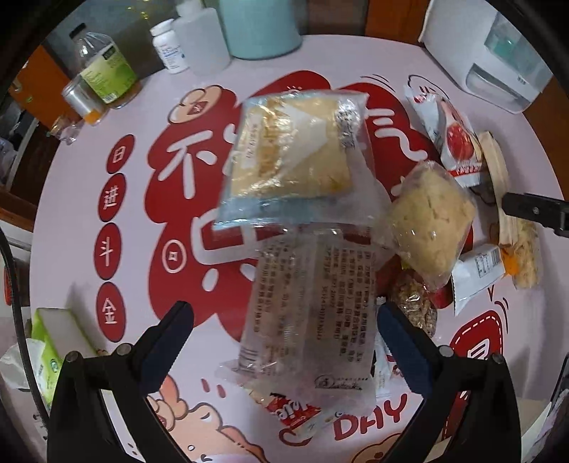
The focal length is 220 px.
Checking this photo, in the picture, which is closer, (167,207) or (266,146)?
(266,146)

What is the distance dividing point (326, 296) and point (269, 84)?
0.249 metres

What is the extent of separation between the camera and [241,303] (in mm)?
164

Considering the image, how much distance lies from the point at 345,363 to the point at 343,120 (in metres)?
0.172

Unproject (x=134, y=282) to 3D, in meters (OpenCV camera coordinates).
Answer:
(-0.143, 0.040, 0.174)

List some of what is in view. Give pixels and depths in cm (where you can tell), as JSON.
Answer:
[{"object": "cake pack", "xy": [288, 150], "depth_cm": 16.2}, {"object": "clear pack", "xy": [306, 313]}, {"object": "lumpy bun", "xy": [430, 220], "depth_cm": 12.2}, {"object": "pink mat", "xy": [70, 213]}, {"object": "red-and-white pack", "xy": [448, 138], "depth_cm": 13.6}]

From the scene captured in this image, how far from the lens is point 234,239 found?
0.176 metres

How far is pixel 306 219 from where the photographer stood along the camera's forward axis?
0.162 meters

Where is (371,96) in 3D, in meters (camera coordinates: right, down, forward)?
(0.106, -0.174, 0.206)

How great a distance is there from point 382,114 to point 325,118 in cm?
9.5

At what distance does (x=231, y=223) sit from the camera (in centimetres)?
17.1

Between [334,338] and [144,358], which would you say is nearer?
[144,358]

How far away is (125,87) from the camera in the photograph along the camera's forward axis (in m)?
0.217

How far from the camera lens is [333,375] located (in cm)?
10.1

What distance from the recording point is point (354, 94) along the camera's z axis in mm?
173

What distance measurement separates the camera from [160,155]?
0.205 metres

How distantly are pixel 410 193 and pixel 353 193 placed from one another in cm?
4.3

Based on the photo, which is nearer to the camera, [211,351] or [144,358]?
[144,358]
